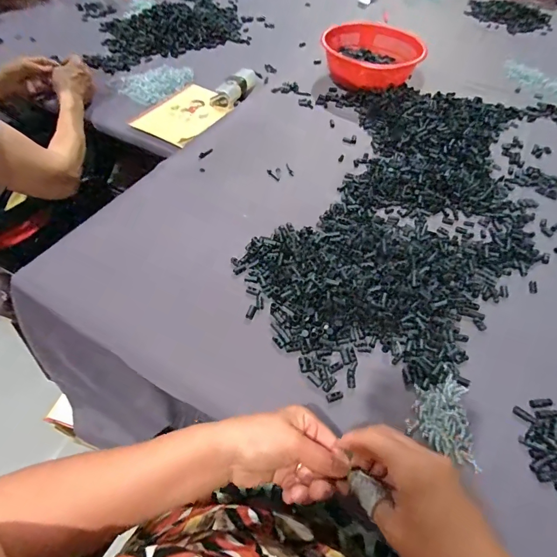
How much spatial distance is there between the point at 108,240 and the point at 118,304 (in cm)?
10.1

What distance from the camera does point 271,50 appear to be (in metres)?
1.096

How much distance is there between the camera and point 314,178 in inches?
27.33

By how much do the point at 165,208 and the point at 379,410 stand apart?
43.1 centimetres

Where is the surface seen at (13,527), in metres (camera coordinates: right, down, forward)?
(-0.195, 0.183, 0.278)

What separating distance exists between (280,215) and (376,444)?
0.414m

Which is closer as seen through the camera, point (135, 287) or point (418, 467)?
point (418, 467)

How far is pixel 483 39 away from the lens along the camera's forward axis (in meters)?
1.266

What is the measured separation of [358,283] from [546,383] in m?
0.272

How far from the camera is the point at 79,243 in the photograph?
0.565 metres

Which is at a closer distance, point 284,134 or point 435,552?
point 435,552

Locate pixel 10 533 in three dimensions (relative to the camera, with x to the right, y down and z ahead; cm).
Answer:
(-19.7, 18.7, 27.7)

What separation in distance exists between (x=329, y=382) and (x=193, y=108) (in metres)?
0.684

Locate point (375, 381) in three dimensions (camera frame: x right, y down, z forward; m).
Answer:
(0.118, 0.125, 0.456)

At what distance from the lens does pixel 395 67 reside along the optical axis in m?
0.877

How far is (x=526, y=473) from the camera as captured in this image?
41.0 centimetres

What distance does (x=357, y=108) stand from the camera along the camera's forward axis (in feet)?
2.789

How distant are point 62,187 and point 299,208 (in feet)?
1.502

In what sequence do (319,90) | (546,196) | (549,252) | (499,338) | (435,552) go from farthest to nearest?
(319,90) > (546,196) > (549,252) > (499,338) > (435,552)

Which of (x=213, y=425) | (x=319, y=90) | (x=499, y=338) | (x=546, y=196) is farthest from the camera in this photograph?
(x=319, y=90)

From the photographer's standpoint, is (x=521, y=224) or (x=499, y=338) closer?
(x=499, y=338)

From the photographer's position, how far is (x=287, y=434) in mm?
331

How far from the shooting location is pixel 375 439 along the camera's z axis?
0.293 m
